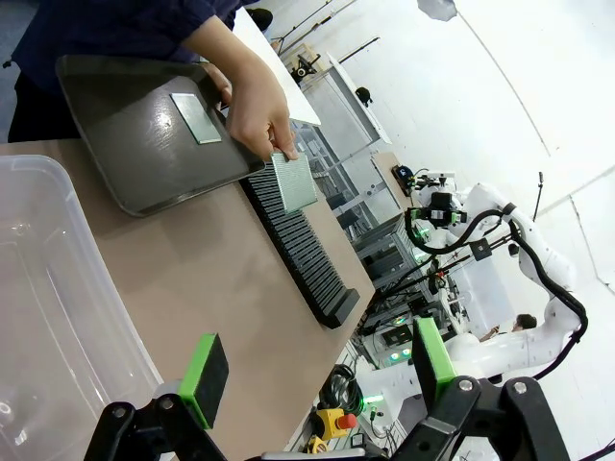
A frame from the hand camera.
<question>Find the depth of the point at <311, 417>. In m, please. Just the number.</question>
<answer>0.773</answer>
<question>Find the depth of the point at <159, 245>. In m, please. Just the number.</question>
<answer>0.508</answer>
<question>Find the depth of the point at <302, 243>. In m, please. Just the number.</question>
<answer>0.849</answer>
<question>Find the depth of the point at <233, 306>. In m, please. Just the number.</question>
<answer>0.582</answer>
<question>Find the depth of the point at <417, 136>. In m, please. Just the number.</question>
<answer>3.903</answer>
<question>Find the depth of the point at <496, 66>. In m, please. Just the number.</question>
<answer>3.302</answer>
